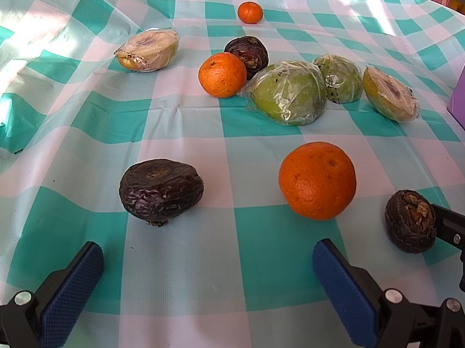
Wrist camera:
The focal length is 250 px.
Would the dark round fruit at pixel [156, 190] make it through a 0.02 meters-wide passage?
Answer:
nope
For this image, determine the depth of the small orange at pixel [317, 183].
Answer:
0.107 meters
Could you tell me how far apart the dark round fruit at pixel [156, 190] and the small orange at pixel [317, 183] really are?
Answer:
0.072 meters
